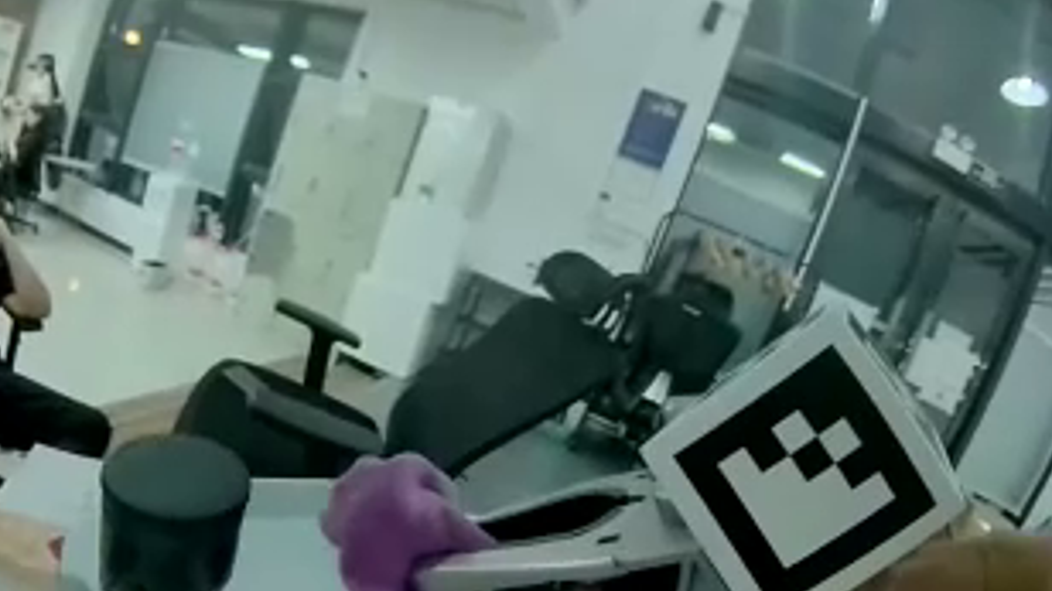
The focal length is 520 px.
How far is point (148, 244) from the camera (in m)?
3.764
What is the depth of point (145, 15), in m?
3.987
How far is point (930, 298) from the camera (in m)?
2.692
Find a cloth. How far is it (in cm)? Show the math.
Location: (394, 520)
Endpoints: (350, 470), (423, 573)
Span in the image = √((423 - 350)² + (573 - 470)²) = 126 px
Physical span ≈ 5.5 cm
Depth = focal length · physical span / span in the image = 520 · 5.5 / 126 = 22.7 cm
